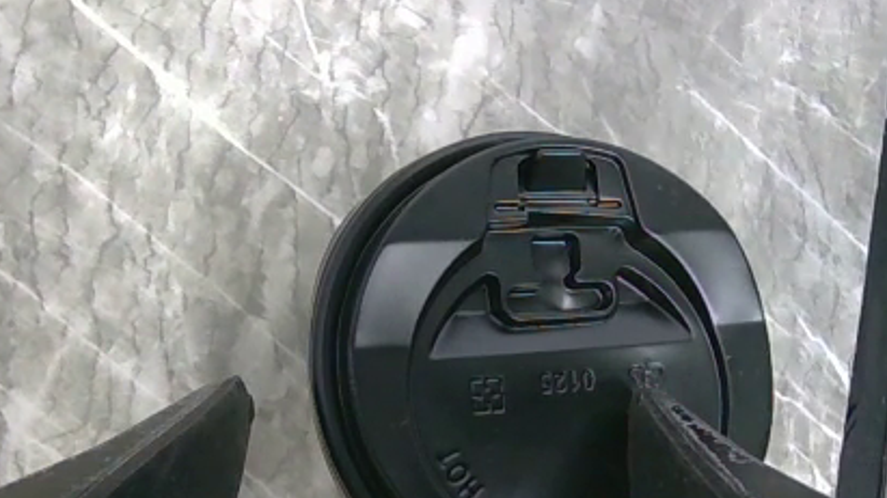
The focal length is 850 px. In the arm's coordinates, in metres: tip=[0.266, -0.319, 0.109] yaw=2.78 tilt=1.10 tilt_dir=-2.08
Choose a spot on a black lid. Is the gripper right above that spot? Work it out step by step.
Black lid: at (534, 274)
Spot straight below the gripper: (431, 407)
Offset right in the picture ≈ 0.015 m
Offset up in the picture ≈ 0.023 m
Picture right, in the arm's axes = (cos(yaw), sin(yaw)) = (cos(2.78), sin(2.78)) = (-0.935, 0.354)
Picture up, in the arm's axes = (-sin(yaw), cos(yaw)) = (-0.354, -0.935)
Move = offset right * picture right + offset up * picture up = 0.015 * (-0.935, 0.354) + 0.023 * (-0.354, -0.935) = (-0.022, -0.016) m
Goal = tip + move = (0.266, -0.319) + (-0.022, -0.016) = (0.244, -0.335) m
Length of the move = sqrt((-0.022)^2 + (-0.016)^2) = 0.027 m
Lined up (within 0.02 m)? 0.027 >= 0.02, so no
